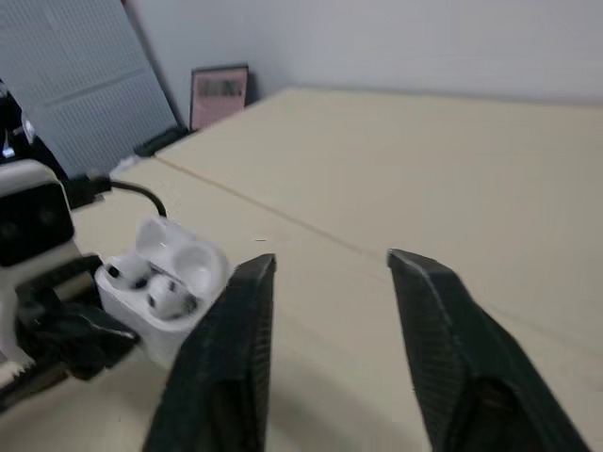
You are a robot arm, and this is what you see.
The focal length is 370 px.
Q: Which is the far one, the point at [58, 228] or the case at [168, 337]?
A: the point at [58, 228]
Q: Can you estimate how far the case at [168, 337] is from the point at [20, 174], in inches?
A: about 4.6 in
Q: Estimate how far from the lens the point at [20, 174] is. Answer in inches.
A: about 7.0 in
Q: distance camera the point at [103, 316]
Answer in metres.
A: about 0.165 m
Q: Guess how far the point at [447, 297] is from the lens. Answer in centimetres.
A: about 7.0 cm
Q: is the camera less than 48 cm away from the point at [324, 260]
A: yes
